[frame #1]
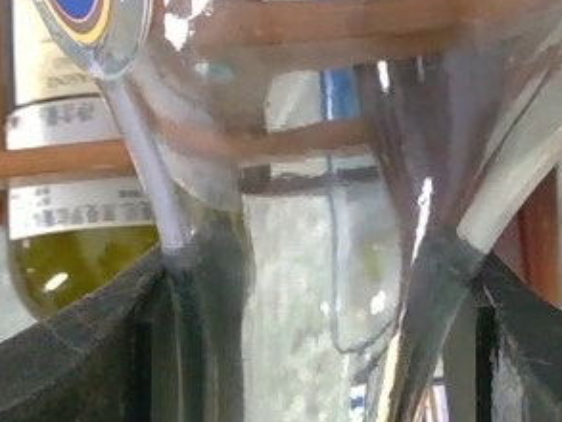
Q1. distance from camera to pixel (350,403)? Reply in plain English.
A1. Close to 10.9cm.

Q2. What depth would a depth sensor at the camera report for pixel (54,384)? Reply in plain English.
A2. It's about 8.1cm away.

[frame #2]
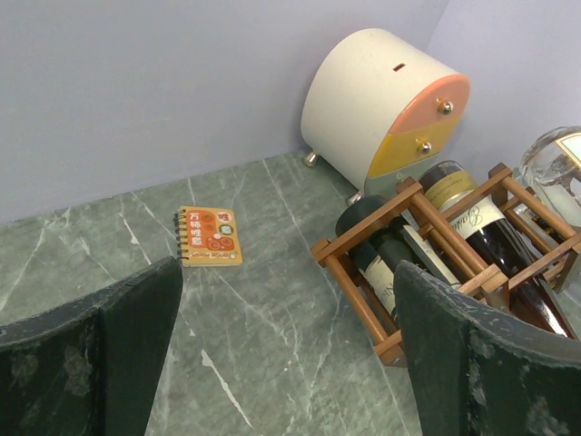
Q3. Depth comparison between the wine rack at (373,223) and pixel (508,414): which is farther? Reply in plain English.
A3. The wine rack at (373,223), it's more distant.

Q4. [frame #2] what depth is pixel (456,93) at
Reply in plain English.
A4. Around 59.8cm.

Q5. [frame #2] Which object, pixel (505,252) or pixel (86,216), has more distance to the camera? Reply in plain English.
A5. Pixel (86,216) sits farther back.

